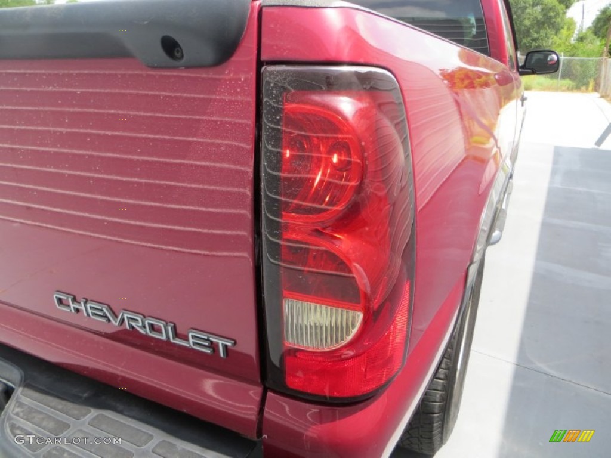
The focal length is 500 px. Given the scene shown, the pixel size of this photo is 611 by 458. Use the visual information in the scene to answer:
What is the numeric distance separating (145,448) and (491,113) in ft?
5.79

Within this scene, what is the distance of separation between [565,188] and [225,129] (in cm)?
605

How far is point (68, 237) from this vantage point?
1.24 m

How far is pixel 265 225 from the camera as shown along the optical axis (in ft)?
3.18

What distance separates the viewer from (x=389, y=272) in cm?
101

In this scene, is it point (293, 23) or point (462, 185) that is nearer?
point (293, 23)

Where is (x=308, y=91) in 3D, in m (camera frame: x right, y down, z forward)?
(0.00, -0.25, 0.89)

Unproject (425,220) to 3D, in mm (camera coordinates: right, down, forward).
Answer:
(280, -19, 1160)

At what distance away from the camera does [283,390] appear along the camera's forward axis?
1.08m

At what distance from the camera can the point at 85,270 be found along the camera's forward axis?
125 centimetres

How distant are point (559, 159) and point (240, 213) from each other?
26.0 feet

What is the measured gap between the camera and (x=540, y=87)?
26.3 metres

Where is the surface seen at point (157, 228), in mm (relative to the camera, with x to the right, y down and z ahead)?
(-322, -2, 1086)

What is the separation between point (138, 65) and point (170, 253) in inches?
15.7

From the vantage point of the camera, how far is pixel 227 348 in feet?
3.61

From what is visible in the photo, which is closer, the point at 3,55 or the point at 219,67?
the point at 219,67

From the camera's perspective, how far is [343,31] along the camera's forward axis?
881 millimetres

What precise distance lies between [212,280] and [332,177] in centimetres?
35

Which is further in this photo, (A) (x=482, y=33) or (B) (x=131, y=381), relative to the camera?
(A) (x=482, y=33)

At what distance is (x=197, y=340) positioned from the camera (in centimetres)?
114

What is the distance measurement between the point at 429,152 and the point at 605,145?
917cm

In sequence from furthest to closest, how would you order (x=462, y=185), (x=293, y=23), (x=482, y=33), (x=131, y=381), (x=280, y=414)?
(x=482, y=33) → (x=462, y=185) → (x=131, y=381) → (x=280, y=414) → (x=293, y=23)

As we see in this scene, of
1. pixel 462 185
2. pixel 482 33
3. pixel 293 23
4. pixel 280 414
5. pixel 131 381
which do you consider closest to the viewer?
pixel 293 23
